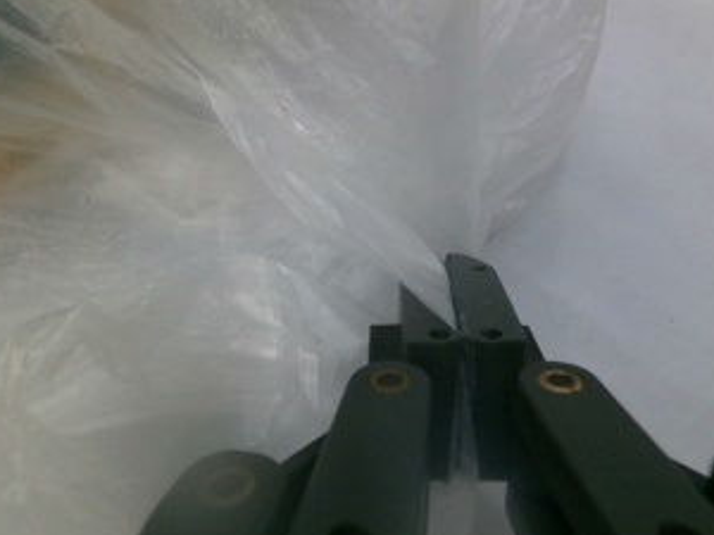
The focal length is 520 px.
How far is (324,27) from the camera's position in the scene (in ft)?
0.555

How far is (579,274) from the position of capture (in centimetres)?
12.1

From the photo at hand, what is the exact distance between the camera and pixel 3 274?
0.439 feet

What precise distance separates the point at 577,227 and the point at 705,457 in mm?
58

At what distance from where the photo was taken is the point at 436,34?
15.9 centimetres

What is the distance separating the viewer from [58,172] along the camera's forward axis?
149mm

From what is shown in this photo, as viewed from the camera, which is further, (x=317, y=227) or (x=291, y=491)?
(x=317, y=227)

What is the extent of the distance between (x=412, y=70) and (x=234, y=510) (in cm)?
13.4

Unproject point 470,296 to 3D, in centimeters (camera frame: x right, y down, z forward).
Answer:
(2.0, 0.5, 9.1)

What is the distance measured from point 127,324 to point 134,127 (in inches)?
2.59

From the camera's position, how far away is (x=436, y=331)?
86 mm

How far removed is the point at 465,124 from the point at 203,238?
7.4 centimetres

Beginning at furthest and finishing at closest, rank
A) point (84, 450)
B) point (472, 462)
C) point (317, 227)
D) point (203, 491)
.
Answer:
point (317, 227), point (84, 450), point (472, 462), point (203, 491)

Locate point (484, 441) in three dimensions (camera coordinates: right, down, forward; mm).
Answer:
(19, 26, 76)

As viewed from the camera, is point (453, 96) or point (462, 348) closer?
point (462, 348)

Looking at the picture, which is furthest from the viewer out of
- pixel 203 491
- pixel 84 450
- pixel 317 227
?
pixel 317 227

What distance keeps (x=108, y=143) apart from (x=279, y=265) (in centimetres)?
6.8

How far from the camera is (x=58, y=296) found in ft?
0.428

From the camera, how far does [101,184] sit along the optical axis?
0.144 m

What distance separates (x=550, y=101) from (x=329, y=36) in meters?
0.074

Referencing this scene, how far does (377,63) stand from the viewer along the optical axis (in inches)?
6.32

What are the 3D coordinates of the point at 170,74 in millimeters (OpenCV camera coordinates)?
(-59, -61, 167)

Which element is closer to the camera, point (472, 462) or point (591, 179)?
point (472, 462)
